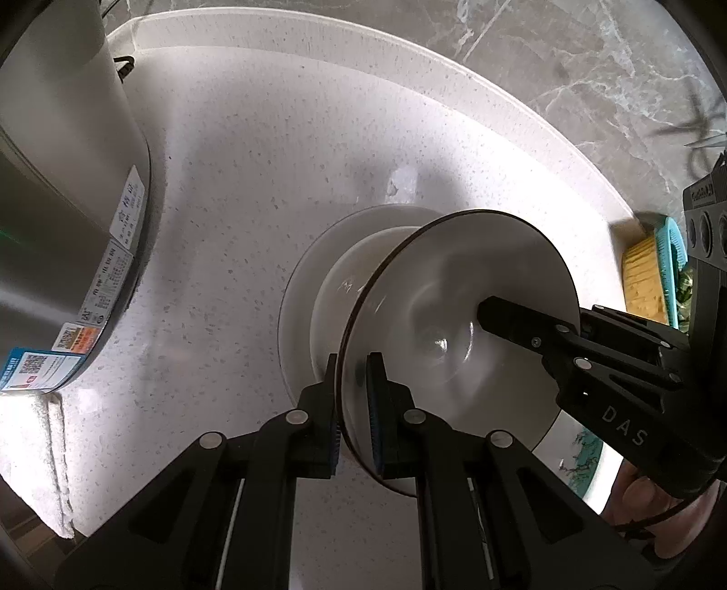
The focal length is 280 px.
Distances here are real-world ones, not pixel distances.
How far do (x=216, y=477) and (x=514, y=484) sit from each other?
70mm

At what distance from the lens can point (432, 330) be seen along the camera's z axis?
152 mm

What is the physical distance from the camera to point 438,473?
0.171 ft

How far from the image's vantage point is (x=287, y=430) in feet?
0.23

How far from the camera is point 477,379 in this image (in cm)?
15.2

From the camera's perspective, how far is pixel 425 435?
67mm

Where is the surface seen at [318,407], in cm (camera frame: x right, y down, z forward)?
(-1.1, 3.7, 8.3)

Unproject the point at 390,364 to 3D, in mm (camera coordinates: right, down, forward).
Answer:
(18, 36, 136)

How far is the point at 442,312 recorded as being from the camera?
154mm

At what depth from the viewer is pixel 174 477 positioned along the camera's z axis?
0.152 feet

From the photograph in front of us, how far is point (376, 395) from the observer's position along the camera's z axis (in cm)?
8.8

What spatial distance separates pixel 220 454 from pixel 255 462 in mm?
11

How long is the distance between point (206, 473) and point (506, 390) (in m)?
0.17

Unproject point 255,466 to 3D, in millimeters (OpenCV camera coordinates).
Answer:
(-23, 41, 53)

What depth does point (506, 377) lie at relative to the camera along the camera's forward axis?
0.502 feet
